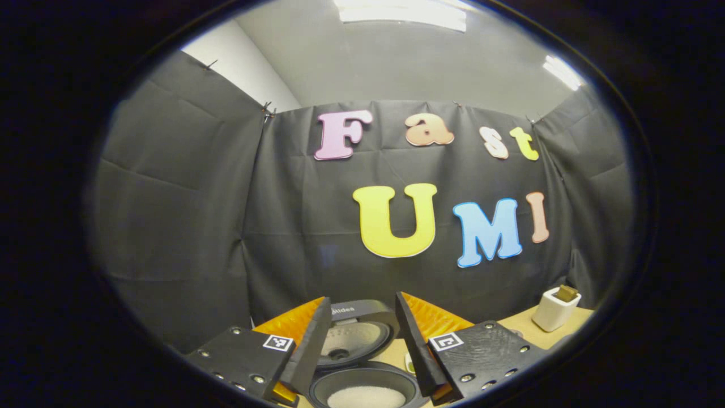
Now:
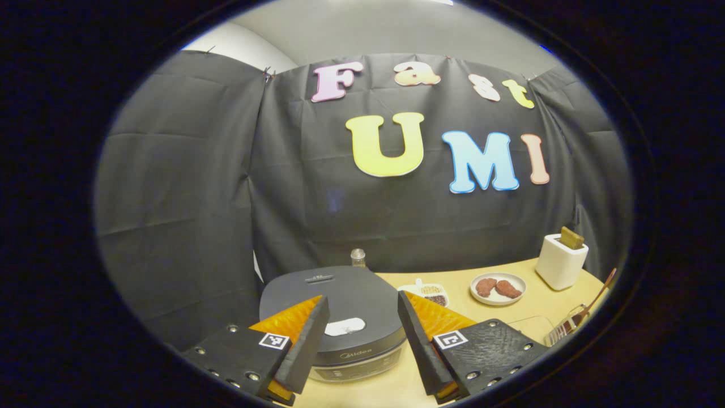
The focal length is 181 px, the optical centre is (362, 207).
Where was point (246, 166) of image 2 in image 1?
[240, 229]
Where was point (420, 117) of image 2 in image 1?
[433, 189]
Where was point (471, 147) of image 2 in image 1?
[480, 219]
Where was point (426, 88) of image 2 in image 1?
[438, 149]
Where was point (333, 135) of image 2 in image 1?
[338, 205]
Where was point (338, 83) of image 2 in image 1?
[345, 137]
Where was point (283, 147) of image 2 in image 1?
[281, 212]
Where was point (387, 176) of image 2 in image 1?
[397, 257]
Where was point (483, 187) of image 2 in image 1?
[489, 258]
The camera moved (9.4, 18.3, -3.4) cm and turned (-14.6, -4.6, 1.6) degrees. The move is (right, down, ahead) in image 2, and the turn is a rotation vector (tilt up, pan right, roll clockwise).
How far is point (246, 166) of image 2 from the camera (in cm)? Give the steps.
Same point in image 1: (240, 229)
Lens distortion: too large to triangulate
Depth: about 80.7 cm
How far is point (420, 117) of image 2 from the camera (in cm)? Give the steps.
Same point in image 1: (433, 189)
Lens distortion: too large to triangulate
Depth: about 70.4 cm
